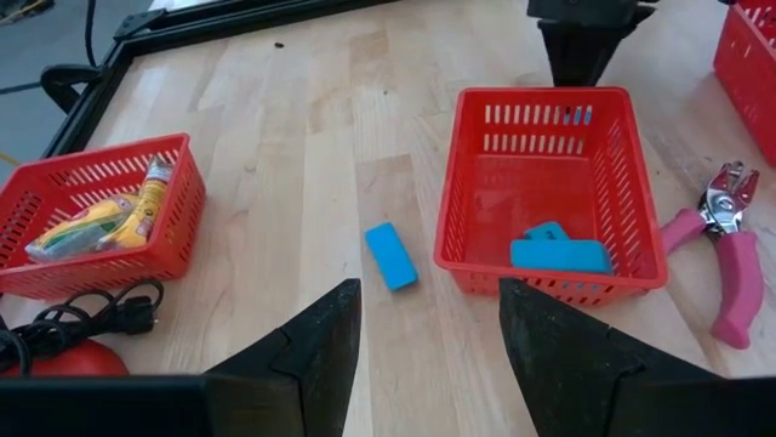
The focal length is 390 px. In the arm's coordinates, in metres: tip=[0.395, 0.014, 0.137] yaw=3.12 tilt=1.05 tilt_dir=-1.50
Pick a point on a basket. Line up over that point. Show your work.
Basket: pixel (546, 162)
Going straight down, the gripper lands at: (451, 418)
Error right in the picture: about 0.092 m
Error up in the picture: about 0.180 m
Picture right, in the arm's axes = (cos(yaw), sin(yaw)) = (cos(3.12), sin(3.12)) = (-1.000, 0.022)
Picture up, in the arm's axes = (-sin(yaw), cos(yaw)) = (-0.022, -1.000)
Move = error right * picture right + error up * picture up = 0.092 * (-1.000, 0.022) + 0.180 * (-0.022, -1.000) = (-0.096, -0.178) m
Goal = tip + move = (0.395, 0.014) + (-0.096, -0.178) = (0.299, -0.164) m
Length of the move = sqrt((-0.096)^2 + (-0.178)^2) = 0.202 m
Lined up to begin with (within 0.02 m)? 0.202 >= 0.02, so no
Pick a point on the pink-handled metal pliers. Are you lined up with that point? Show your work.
Pink-handled metal pliers: pixel (729, 194)
Going straight down, the gripper lands at: (451, 418)
Error right in the picture: about 0.195 m
Error up in the picture: about 0.123 m
Picture right, in the arm's axes = (cos(yaw), sin(yaw)) = (cos(3.12), sin(3.12)) = (-1.000, 0.022)
Picture up, in the arm's axes = (-sin(yaw), cos(yaw)) = (-0.022, -1.000)
Move = error right * picture right + error up * picture up = 0.195 * (-1.000, 0.022) + 0.123 * (-0.022, -1.000) = (-0.198, -0.119) m
Goal = tip + move = (0.395, 0.014) + (-0.198, -0.119) = (0.197, -0.105) m
Length of the move = sqrt((-0.198)^2 + (-0.119)^2) = 0.231 m
Lined up (within 0.02 m)? 0.231 >= 0.02, so no
